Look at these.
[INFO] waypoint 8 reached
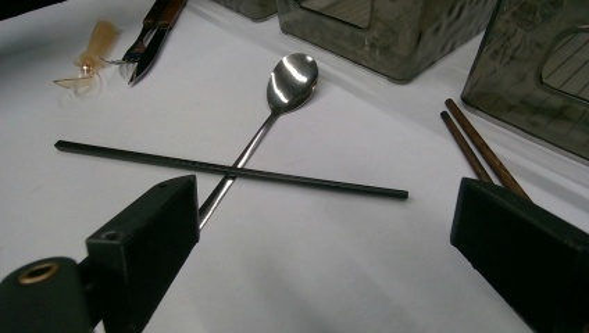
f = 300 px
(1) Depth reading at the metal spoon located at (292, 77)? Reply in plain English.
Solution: It's 217 millimeters away.
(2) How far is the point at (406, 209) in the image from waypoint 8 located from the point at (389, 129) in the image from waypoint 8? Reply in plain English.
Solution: About 59 millimeters, straight-line.
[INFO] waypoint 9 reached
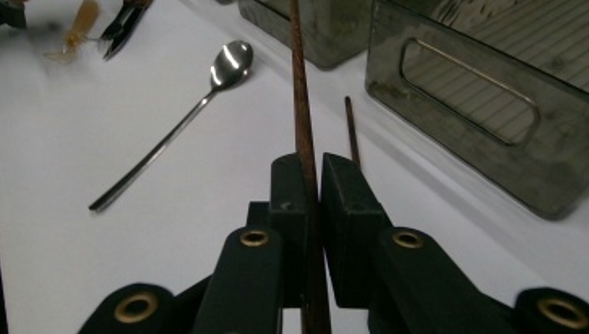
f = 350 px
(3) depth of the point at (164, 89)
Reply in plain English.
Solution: Approximately 305 millimeters.
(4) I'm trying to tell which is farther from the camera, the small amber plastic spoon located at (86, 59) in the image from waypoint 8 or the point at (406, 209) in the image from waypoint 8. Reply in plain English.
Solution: The small amber plastic spoon located at (86, 59) in the image from waypoint 8 is deeper.
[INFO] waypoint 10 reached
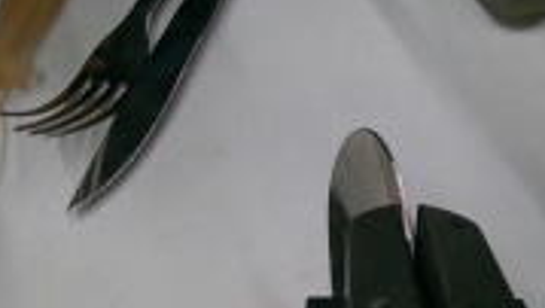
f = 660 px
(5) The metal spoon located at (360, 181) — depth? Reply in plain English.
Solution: Somewhere near 125 millimeters.
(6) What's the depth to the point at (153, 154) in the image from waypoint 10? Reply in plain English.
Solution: Maybe 206 millimeters.
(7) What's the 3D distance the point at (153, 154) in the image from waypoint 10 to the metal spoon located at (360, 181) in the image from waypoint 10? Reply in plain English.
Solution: About 96 millimeters apart.
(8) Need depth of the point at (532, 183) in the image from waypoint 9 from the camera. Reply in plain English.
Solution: It's 188 millimeters away.
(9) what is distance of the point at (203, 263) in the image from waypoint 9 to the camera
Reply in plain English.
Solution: About 197 millimeters.
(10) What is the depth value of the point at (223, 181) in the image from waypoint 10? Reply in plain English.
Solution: The camera is 194 millimeters from the point at (223, 181) in the image from waypoint 10.
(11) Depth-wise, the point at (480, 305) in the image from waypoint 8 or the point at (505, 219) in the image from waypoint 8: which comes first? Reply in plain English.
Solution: Should be the point at (505, 219) in the image from waypoint 8.
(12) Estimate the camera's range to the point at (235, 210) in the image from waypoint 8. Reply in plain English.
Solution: Around 166 millimeters.
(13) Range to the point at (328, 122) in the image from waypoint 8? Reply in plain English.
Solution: It's about 203 millimeters away.
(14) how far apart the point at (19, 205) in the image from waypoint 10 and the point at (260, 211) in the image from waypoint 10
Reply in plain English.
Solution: About 73 millimeters.
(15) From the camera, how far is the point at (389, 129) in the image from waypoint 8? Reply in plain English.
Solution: Estimated at 191 millimeters.
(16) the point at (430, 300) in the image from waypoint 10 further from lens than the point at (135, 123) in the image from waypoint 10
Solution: No.
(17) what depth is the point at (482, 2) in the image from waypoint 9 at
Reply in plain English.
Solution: The depth is 296 millimeters.
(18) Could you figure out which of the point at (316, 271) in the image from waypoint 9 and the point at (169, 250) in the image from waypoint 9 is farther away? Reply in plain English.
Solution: The point at (169, 250) in the image from waypoint 9, by depth.
